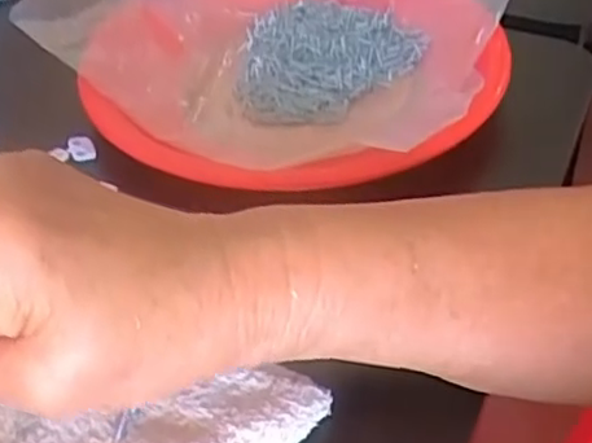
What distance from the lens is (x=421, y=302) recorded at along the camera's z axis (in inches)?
10.33

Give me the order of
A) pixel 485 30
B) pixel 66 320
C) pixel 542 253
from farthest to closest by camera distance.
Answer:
1. pixel 485 30
2. pixel 542 253
3. pixel 66 320

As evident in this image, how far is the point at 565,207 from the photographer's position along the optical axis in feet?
1.021

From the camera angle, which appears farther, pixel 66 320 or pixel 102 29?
pixel 102 29

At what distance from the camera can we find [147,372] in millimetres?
221

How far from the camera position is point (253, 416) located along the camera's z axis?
28.2cm

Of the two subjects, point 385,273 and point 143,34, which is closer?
point 385,273

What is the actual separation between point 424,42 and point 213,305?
0.977 feet

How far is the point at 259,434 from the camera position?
0.278m

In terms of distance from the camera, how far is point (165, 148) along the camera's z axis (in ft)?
1.372

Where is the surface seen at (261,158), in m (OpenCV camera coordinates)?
(-0.018, -0.032, 0.417)

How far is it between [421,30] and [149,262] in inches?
12.36

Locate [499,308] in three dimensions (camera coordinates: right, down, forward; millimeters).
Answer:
(68, 29, 271)

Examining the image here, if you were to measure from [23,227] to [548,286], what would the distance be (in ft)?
0.569

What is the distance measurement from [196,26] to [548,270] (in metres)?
0.271

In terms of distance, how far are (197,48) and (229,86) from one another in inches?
1.17

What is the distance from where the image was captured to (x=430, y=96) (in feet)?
1.474

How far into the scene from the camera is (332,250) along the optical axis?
253mm

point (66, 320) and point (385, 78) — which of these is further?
point (385, 78)

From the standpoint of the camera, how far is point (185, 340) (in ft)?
0.739

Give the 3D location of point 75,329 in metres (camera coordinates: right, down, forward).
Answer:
(-0.056, 0.027, 0.207)

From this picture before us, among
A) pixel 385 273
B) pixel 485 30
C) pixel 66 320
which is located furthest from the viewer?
pixel 485 30

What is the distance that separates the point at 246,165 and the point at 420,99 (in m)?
0.108
